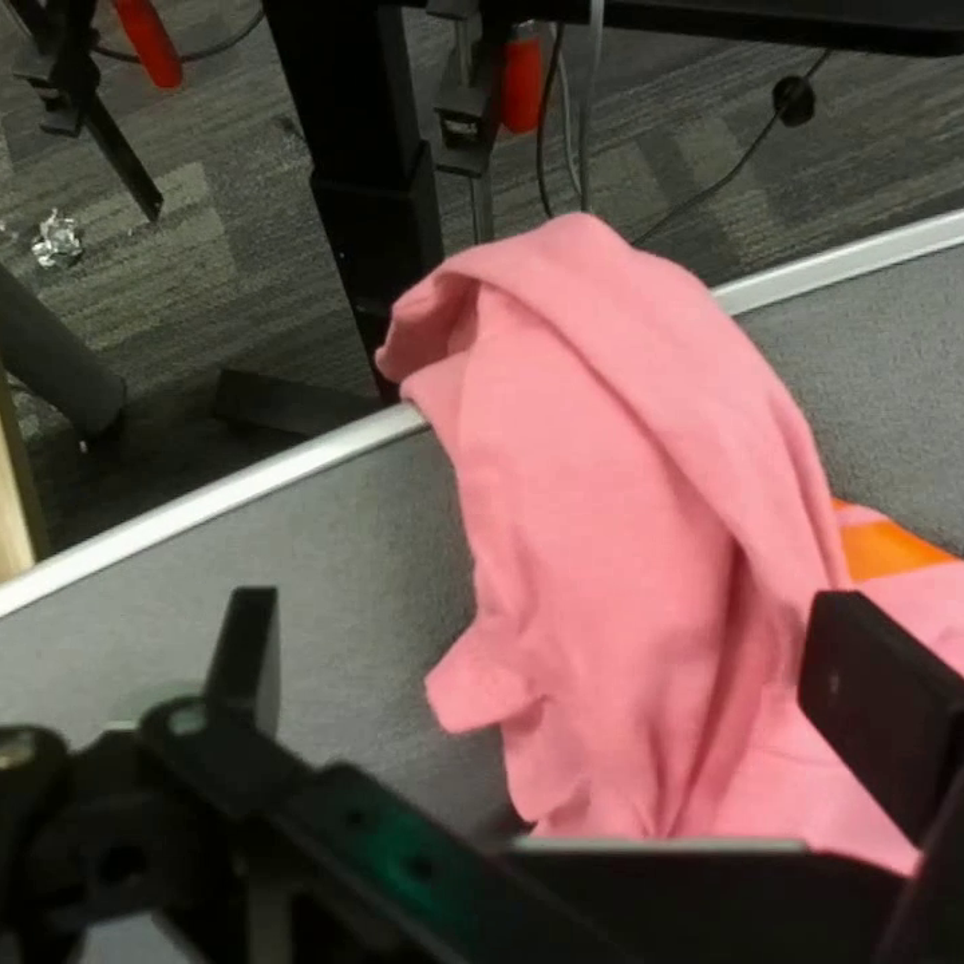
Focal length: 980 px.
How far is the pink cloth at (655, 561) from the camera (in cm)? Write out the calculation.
True size ≈ 6.9 cm
Edge pixels: (477, 602), (837, 520)
Size in the image = √((837 − 477)² + (602 − 520)²) = 369 px
Depth = focal length × true size ÷ size in the image = 980 × 6.9 ÷ 369 = 18.3 cm
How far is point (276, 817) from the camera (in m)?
0.091
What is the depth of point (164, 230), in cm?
151.8
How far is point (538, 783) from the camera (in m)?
0.204
